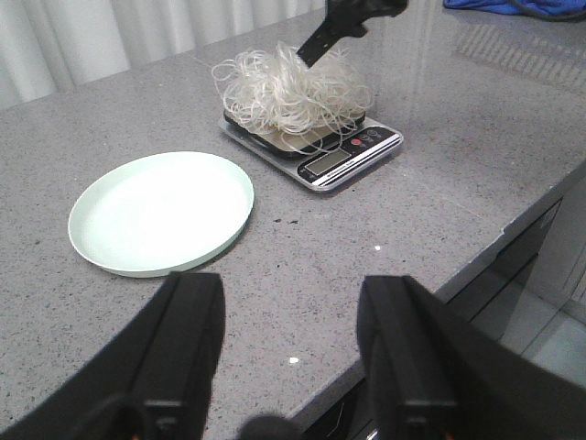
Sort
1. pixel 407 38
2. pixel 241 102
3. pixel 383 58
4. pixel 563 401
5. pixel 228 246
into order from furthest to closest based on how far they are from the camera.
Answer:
pixel 407 38, pixel 383 58, pixel 241 102, pixel 228 246, pixel 563 401

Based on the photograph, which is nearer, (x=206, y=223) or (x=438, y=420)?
(x=438, y=420)

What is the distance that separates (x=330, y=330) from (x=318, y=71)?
296 mm

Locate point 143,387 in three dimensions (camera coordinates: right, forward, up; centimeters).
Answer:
(-2.5, 7.6, -3.1)

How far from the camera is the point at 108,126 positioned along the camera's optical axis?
2.061ft

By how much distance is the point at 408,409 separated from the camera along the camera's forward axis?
77 mm

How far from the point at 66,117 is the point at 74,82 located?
13.3 centimetres

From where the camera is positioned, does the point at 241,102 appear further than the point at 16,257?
Yes

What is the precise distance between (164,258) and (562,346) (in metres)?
1.27

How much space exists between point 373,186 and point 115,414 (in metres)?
0.45

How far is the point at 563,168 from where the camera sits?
0.51 meters

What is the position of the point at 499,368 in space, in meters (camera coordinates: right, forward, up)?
(0.034, 0.074, -0.027)

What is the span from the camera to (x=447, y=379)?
0.08 metres

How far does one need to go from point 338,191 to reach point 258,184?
0.09 metres

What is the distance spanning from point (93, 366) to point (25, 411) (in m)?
0.31

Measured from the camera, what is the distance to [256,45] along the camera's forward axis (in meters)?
0.84

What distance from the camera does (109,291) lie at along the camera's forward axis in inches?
15.71

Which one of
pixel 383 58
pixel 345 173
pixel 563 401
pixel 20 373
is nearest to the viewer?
pixel 563 401

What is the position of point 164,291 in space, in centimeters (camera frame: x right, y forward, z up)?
(-2.9, 10.2, -2.1)

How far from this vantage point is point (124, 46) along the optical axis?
29.88 inches

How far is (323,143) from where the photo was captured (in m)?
0.52

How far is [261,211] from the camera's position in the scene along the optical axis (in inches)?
18.56

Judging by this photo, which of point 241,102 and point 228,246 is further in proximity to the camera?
point 241,102
